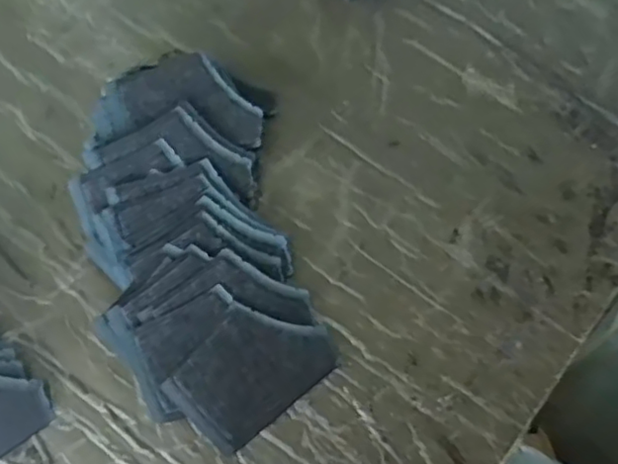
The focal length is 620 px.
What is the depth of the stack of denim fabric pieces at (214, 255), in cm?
43.2
